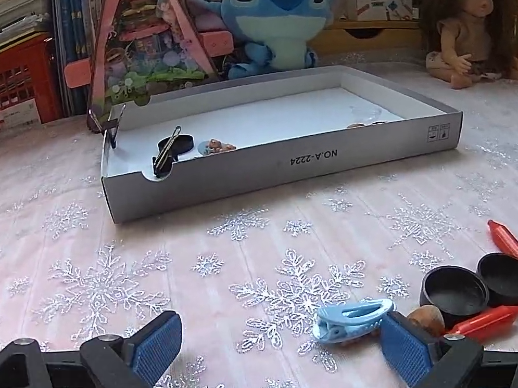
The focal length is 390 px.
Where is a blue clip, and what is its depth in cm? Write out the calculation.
Pixel: (348, 321)
Opposite edges: (351, 303), (356, 338)
Size in pixels = sqrt((356 - 351)^2 + (338 - 303)^2) = 35 px
True size: about 1.5 cm
Distance = focal length * true size / size in pixels = 390 * 1.5 / 35 = 16.7 cm
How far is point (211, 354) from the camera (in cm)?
16.1
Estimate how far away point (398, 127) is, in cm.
29.2
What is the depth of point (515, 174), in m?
0.286
